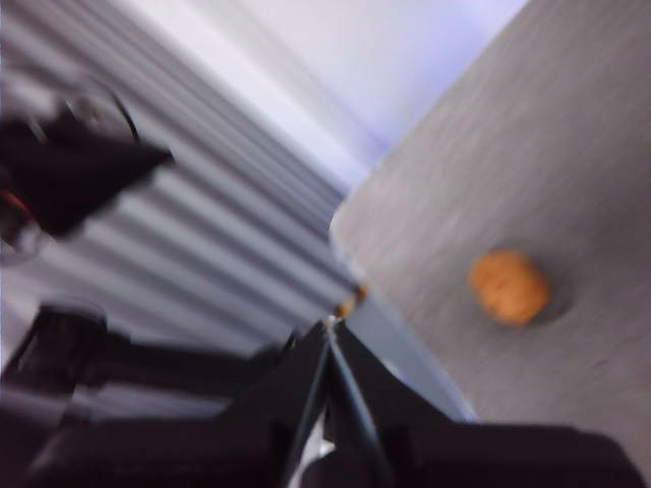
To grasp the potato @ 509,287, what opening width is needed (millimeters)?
The physical width of the potato @ 509,287 comes out to 80 millimeters.
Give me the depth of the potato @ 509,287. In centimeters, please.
In camera coordinates, the potato @ 509,287 has a depth of 45.4 centimeters.
